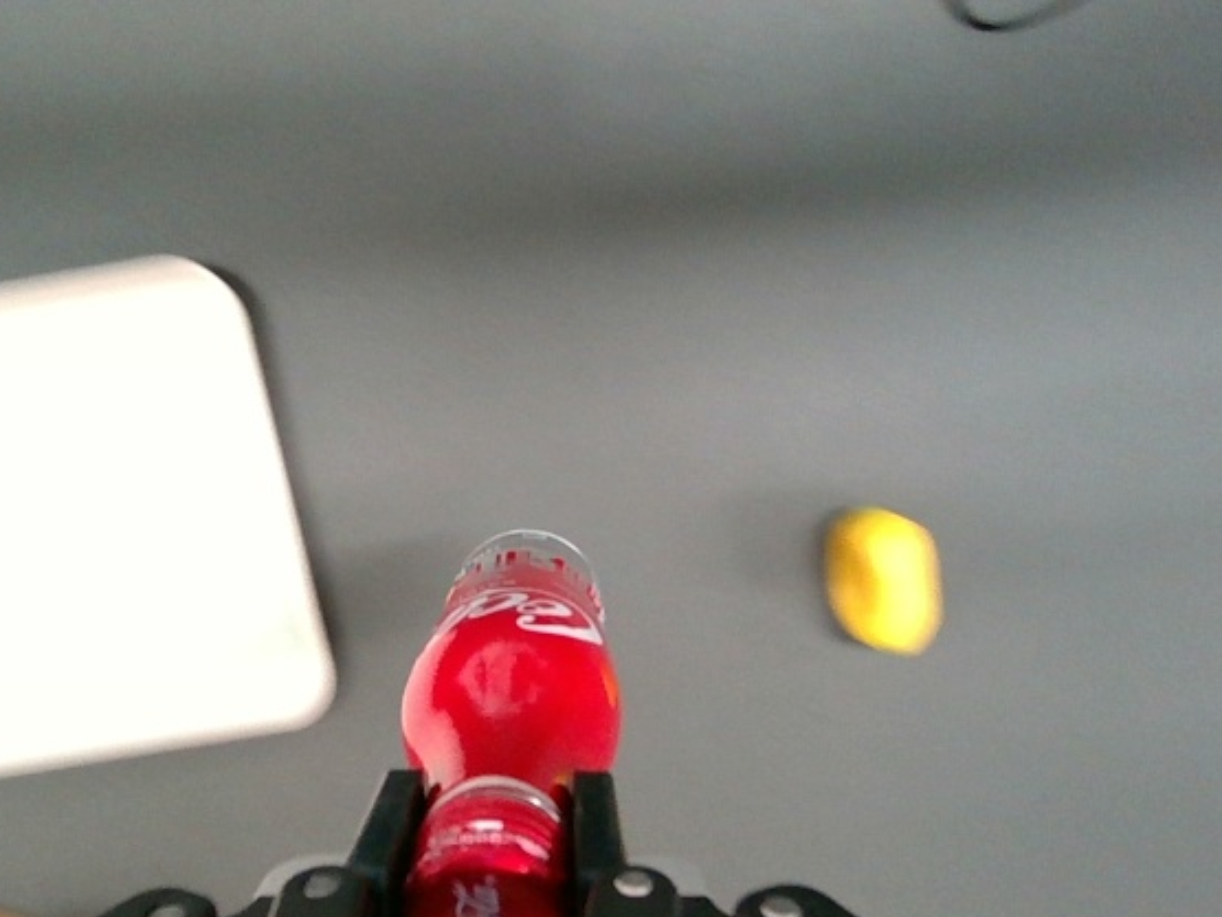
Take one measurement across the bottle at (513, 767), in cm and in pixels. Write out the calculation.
True size: about 3.7 cm
Edge pixels: (414, 767), (607, 767)
Size in pixels = 607 - 414 = 193 px
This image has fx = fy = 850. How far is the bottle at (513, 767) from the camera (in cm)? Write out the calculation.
Distance from the camera = focal length * true size / size in pixels = 850 * 3.7 / 193 = 16.3 cm
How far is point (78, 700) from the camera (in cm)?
49.6
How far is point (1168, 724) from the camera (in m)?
0.527
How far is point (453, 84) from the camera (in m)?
0.427
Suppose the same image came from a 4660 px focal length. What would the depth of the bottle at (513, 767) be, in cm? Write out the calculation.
Distance from the camera = focal length * true size / size in pixels = 4660 * 3.7 / 193 = 89.3 cm
